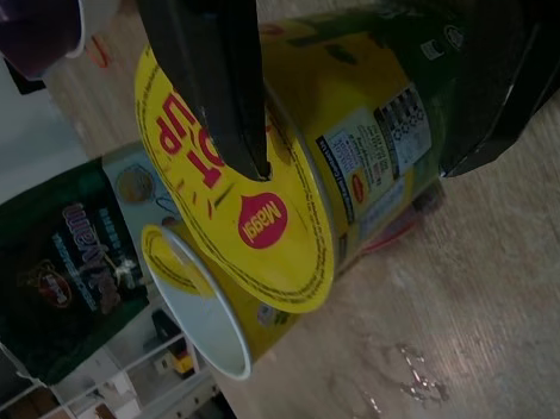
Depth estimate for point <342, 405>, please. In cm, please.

about 38.4 centimeters

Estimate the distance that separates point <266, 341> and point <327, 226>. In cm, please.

about 13.0 centimeters

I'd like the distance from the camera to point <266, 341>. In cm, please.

about 22.7 centimeters

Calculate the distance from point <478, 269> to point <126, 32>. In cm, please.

about 29.3 centimeters

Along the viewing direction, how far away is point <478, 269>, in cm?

about 20.1 centimeters

